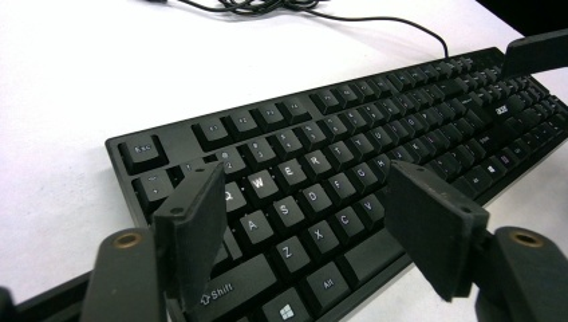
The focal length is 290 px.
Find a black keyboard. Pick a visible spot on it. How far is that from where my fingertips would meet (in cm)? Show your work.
Where the fingertips would meet: at (308, 180), depth ≈ 11.4 cm
Black keyboard: at (306, 144), depth ≈ 17.9 cm
Forward = object depth - fingertip depth = 17.9 - 11.4 = 6.5 cm
Right of the fingertips ≈ 0.4 cm
Down from the fingertips ≈ -1.8 cm
Distance = √(forward² + right² + down²) = √(6.5² + 0.4² + (-1.8)²) = 6.8 cm
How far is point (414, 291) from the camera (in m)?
0.165
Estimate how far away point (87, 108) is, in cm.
17.3
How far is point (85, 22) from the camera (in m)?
0.212
